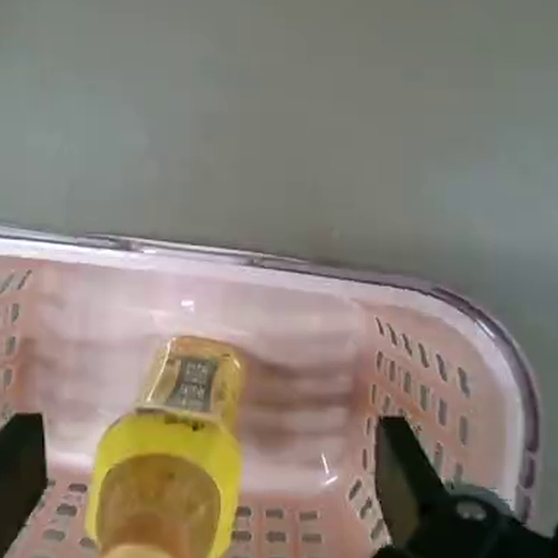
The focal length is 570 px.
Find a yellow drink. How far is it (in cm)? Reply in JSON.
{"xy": [171, 449], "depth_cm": 22.1}
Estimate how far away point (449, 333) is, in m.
0.235
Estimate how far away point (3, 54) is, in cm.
38.7
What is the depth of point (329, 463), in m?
0.397
